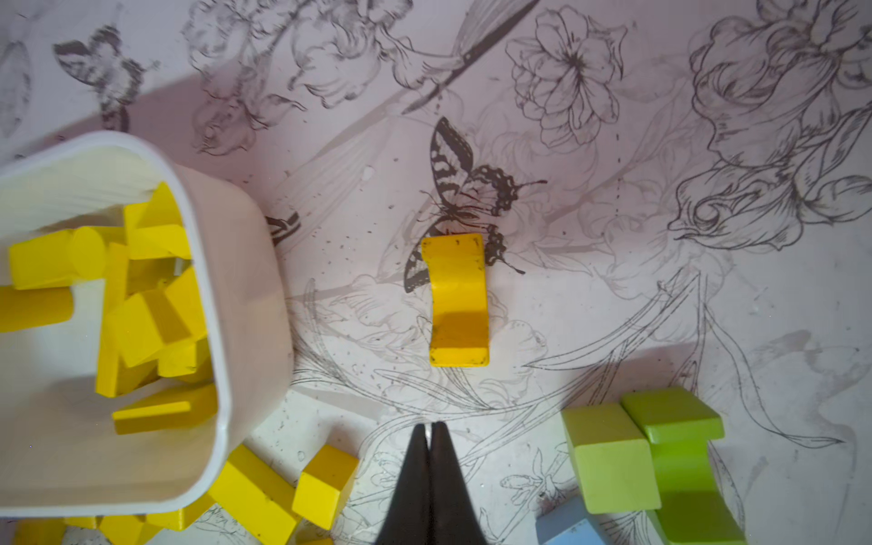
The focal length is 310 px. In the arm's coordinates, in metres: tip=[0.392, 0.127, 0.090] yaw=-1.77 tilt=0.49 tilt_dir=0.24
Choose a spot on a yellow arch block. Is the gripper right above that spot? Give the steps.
Yellow arch block: at (452, 254)
Where the gripper would land: (461, 359)
Offset right in the picture ≈ -0.002 m
Offset up in the picture ≈ 0.055 m
Picture right, in the arm's axes = (cos(yaw), sin(yaw)) = (cos(-1.77), sin(-1.77)) = (-0.198, -0.980)
Picture up, in the arm's axes = (-sin(yaw), cos(yaw)) = (0.980, -0.198)
Move = offset right × picture right + offset up × picture up = -0.002 × (-0.198, -0.980) + 0.055 × (0.980, -0.198) = (0.054, -0.009) m
Goal = tip + move = (0.392, 0.127) + (0.054, -0.009) = (0.446, 0.118) m
Length of the move = √(0.054² + (-0.009)²) = 0.055 m
Lined up (within 0.02 m)? 0.055 ≥ 0.02, so no
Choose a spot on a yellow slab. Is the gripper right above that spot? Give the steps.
Yellow slab: at (177, 407)
Where the gripper would land: (461, 359)
Offset right in the picture ≈ -0.160 m
Offset up in the picture ≈ -0.029 m
Picture right, in the arm's axes = (cos(yaw), sin(yaw)) = (cos(-1.77), sin(-1.77)) = (-0.198, -0.980)
Picture up, in the arm's axes = (-sin(yaw), cos(yaw)) = (0.980, -0.198)
Move = offset right × picture right + offset up × picture up = -0.160 × (-0.198, -0.980) + (-0.029) × (0.980, -0.198) = (0.003, 0.163) m
Goal = tip + move = (0.392, 0.127) + (0.003, 0.163) = (0.395, 0.290) m
Length of the move = √(0.003² + 0.163²) = 0.163 m
Lined up (within 0.02 m)? 0.163 ≥ 0.02, so no
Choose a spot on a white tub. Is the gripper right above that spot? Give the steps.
White tub: at (74, 468)
Where the gripper would land: (461, 359)
Offset right in the picture ≈ -0.228 m
Offset up in the picture ≈ -0.067 m
Picture right, in the arm's axes = (cos(yaw), sin(yaw)) = (cos(-1.77), sin(-1.77)) = (-0.198, -0.980)
Picture up, in the arm's axes = (-sin(yaw), cos(yaw)) = (0.980, -0.198)
Move = offset right × picture right + offset up × picture up = -0.228 × (-0.198, -0.980) + (-0.067) × (0.980, -0.198) = (-0.021, 0.237) m
Goal = tip + move = (0.392, 0.127) + (-0.021, 0.237) = (0.371, 0.364) m
Length of the move = √((-0.021)² + 0.237²) = 0.238 m
Lined up (within 0.02 m)? 0.238 ≥ 0.02, so no
